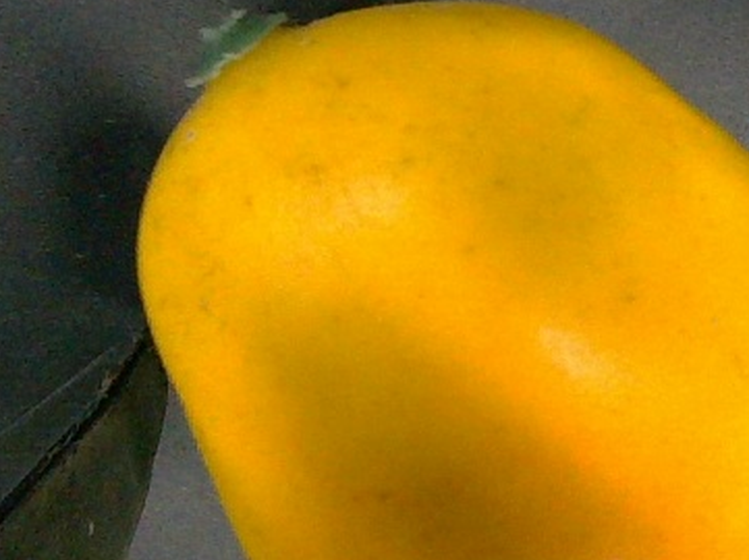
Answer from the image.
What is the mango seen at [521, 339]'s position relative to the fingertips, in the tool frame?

right by 0.0 centimetres, up by 2.4 centimetres, back by 2.5 centimetres

